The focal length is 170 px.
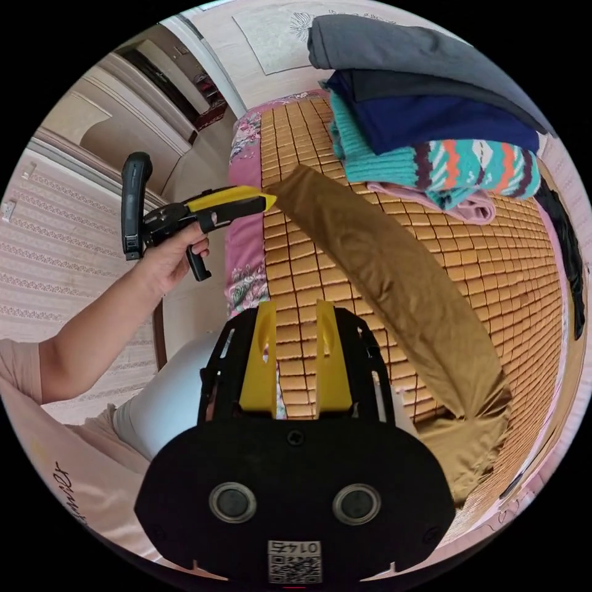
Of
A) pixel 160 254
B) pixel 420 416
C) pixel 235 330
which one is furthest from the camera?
pixel 420 416

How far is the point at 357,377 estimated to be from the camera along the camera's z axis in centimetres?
6.8

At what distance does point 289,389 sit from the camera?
254 mm

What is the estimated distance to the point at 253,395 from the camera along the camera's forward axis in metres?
0.062

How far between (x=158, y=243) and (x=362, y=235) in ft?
0.937

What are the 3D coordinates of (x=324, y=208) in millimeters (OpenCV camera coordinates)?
(45, -161, 273)

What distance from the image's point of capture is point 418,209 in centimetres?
23.9

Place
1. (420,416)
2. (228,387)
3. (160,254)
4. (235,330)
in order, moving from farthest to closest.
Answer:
1. (420,416)
2. (160,254)
3. (235,330)
4. (228,387)

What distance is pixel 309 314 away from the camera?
10.57 inches

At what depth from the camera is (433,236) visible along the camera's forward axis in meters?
0.229

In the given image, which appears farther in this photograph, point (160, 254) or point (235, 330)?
point (160, 254)

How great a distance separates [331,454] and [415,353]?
0.243 metres

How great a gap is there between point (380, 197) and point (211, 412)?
0.353m

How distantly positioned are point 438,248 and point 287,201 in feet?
0.909

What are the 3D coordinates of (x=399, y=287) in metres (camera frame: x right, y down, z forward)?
(0.152, -0.022, 0.234)

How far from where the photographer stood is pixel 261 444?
0.136ft

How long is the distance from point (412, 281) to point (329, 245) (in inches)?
5.50

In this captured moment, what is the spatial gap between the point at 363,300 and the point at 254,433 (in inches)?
9.15

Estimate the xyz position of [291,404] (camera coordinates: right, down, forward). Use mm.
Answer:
(-10, 166, 251)

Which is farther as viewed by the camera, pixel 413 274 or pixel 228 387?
pixel 413 274

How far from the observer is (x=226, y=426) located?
1.79 inches

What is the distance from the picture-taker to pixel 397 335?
0.225 metres

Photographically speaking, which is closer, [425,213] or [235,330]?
[235,330]
